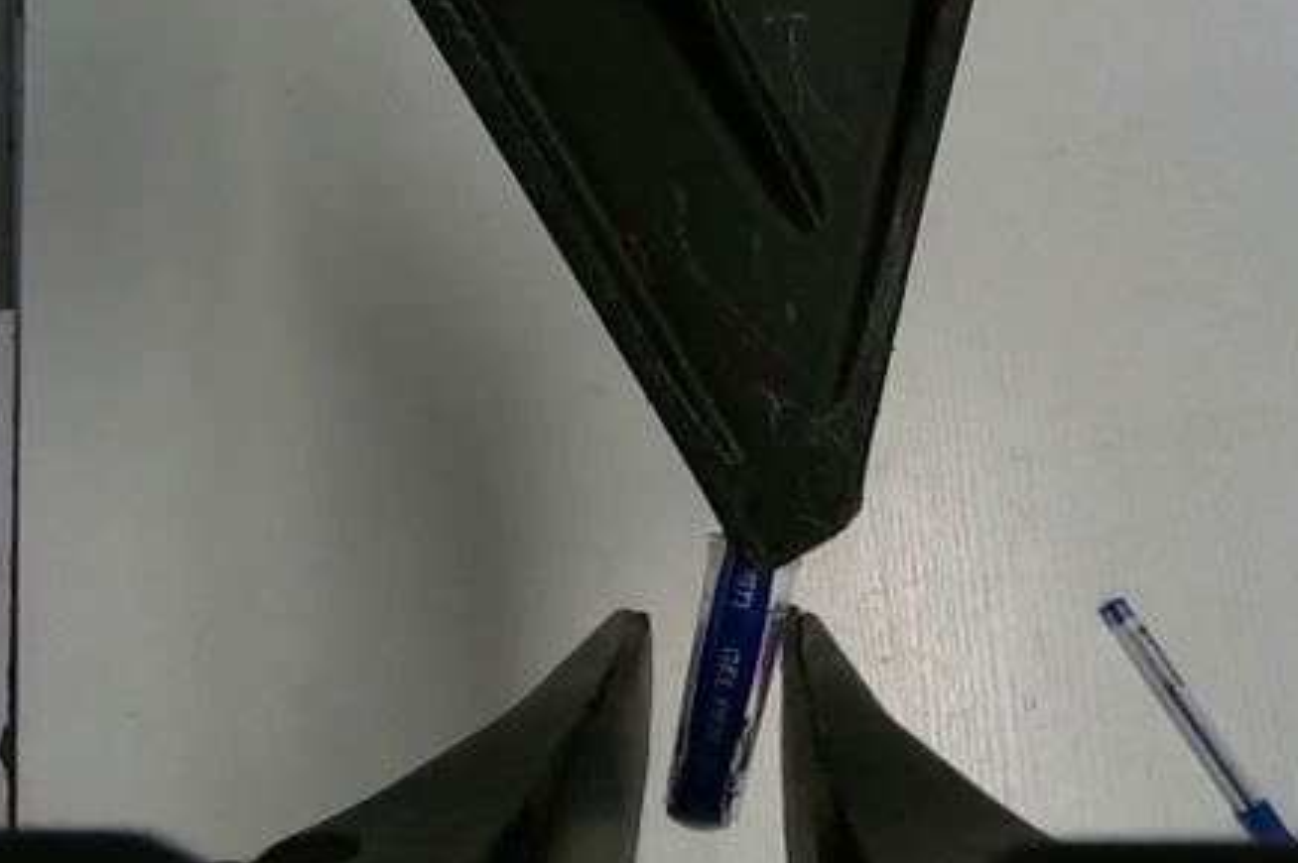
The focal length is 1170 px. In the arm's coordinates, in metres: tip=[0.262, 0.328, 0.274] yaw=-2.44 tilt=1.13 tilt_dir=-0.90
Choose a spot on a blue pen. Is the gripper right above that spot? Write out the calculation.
Blue pen: pixel (1254, 813)
Spot straight below the gripper: (713, 641)
Offset right in the image ≈ 0.198 m
Offset up in the image ≈ -0.023 m
Image right, in the arm's axes = (cos(yaw), sin(yaw)) = (cos(-2.44), sin(-2.44)) = (-0.764, -0.645)
Image up, in the arm's axes = (-sin(yaw), cos(yaw)) = (0.645, -0.764)
Move = offset right · image right + offset up · image up = 0.198 · (-0.764, -0.645) + (-0.023) · (0.645, -0.764) = (-0.166, -0.110) m
Target = tip + move = (0.262, 0.328) + (-0.166, -0.110) = (0.096, 0.218) m
Distance to move = √((-0.166)² + (-0.110)²) = 0.199 m
Lined up (within 0.02 m)? 0.199 ≥ 0.02, so no
